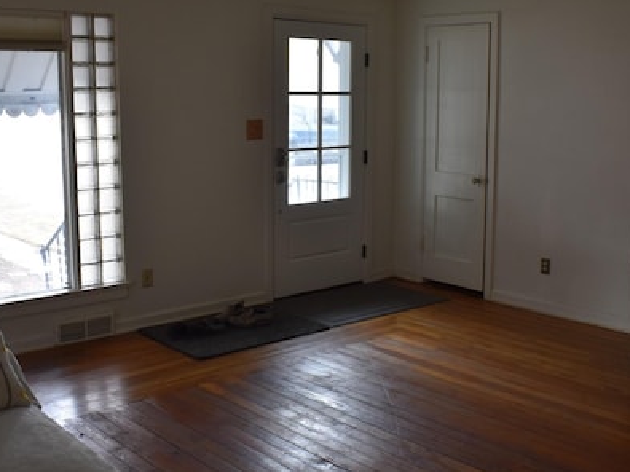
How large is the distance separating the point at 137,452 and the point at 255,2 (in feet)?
10.2

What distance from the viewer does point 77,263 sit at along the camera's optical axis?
488 centimetres

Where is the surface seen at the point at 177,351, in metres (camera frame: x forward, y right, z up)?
(4.75, -0.77, -0.65)

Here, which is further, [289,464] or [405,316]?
[405,316]

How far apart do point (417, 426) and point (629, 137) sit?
2417 millimetres

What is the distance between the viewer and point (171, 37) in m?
5.05

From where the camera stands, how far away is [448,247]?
242 inches

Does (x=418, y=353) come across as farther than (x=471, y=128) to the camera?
No

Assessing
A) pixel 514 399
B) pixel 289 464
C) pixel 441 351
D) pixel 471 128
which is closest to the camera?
pixel 289 464

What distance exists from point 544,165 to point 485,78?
75cm

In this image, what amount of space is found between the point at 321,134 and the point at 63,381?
257 cm

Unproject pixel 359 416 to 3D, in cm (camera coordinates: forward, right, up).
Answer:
(386, 20, -83)

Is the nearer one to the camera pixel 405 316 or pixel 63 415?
pixel 63 415

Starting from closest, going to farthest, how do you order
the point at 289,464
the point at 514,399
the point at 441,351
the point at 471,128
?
the point at 289,464 < the point at 514,399 < the point at 441,351 < the point at 471,128

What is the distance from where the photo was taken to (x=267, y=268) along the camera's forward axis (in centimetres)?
578

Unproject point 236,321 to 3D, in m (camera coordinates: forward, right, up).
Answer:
(5.19, -0.48, -0.52)

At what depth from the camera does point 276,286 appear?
586cm

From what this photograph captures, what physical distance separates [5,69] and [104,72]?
0.83 metres

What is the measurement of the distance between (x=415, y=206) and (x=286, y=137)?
1236 mm

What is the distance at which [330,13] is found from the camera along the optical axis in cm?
581

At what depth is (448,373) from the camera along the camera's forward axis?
4430 millimetres

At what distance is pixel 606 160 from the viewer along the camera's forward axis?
203 inches

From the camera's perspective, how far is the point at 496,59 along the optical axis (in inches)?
223
